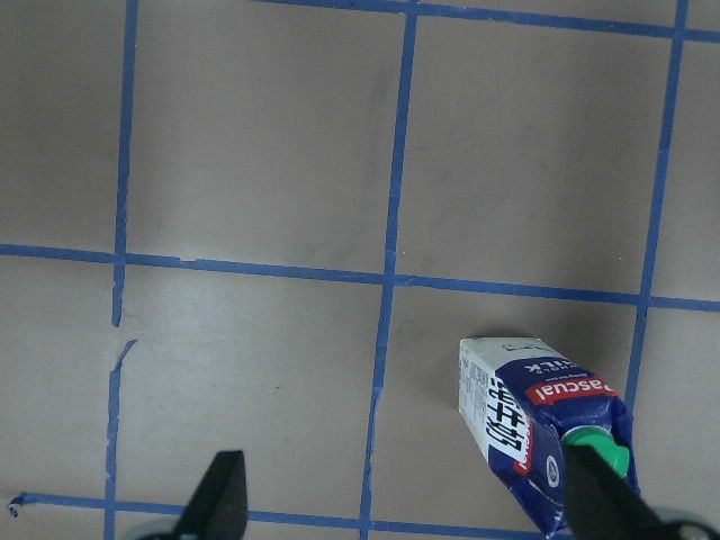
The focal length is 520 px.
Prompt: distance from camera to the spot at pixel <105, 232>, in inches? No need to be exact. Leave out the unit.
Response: 19

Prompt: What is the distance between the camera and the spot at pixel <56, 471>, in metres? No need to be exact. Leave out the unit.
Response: 0.50

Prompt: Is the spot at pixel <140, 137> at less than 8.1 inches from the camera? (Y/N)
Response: N

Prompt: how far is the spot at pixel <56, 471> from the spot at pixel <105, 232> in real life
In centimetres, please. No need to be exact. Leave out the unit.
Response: 24

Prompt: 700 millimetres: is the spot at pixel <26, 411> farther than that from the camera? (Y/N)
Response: N

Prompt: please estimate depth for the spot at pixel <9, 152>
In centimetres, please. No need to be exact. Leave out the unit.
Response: 46

